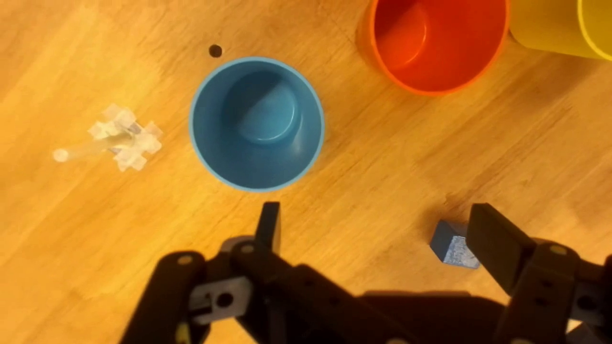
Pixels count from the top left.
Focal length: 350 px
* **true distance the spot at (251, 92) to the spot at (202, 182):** 8.9 centimetres.
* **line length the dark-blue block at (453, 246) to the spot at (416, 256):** 4.5 centimetres.
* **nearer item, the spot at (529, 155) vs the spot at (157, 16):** The spot at (157, 16).
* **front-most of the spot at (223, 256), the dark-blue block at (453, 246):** The spot at (223, 256).
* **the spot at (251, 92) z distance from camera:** 27.8 centimetres.
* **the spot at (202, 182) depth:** 30.2 centimetres.
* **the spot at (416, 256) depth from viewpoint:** 33.9 centimetres.
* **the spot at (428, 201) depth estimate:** 32.1 centimetres.
